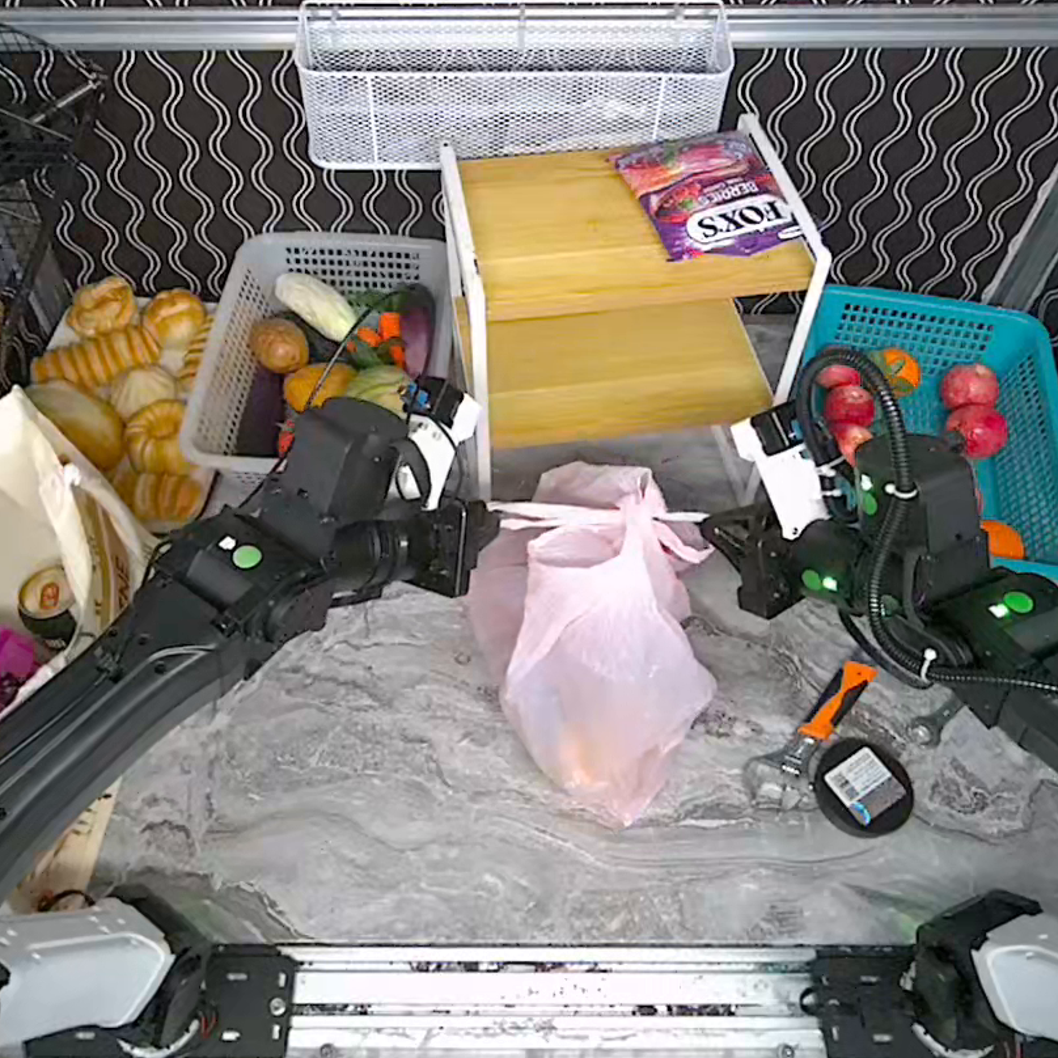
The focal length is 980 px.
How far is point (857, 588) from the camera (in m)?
0.647
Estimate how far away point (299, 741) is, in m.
0.895
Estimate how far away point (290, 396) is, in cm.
109.9
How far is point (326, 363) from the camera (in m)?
1.142
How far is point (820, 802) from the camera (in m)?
0.856
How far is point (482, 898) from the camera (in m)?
0.816
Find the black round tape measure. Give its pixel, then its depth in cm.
(864, 791), 84.6 cm
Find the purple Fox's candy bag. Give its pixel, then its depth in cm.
(707, 198), 81.8 cm
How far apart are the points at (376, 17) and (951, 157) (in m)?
0.648
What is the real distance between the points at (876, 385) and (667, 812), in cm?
47.0
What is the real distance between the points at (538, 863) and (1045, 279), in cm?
90.0
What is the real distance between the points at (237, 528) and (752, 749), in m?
0.560
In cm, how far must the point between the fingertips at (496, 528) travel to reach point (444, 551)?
10.5
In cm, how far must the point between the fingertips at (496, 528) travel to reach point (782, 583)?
21.6
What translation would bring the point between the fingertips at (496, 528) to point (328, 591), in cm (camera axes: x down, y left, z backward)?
1.6, 10.3, 19.2
